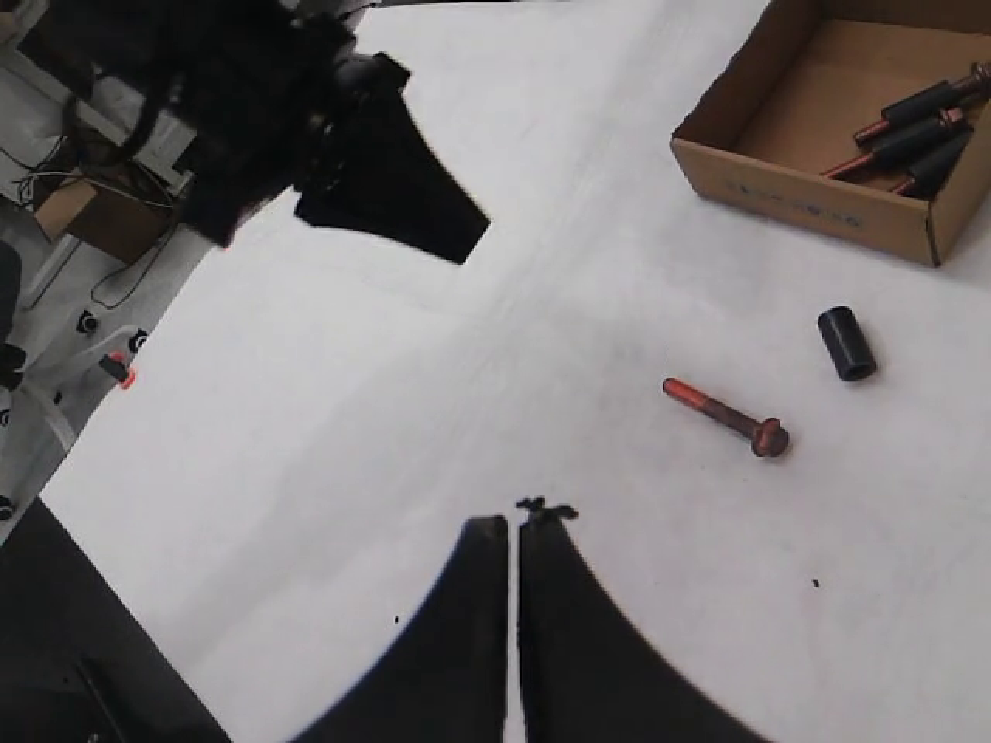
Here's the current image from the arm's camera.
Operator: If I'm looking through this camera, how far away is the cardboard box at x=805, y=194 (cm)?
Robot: About 40.4 centimeters.
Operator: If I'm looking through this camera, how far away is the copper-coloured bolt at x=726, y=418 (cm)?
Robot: About 39.5 centimeters.
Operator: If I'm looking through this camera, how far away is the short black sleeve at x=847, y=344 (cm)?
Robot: About 37.9 centimeters.
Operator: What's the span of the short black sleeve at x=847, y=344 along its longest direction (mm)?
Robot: Maybe 39 millimeters.
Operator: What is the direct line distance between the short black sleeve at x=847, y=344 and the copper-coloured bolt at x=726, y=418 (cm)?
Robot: Approximately 6.9 centimeters.
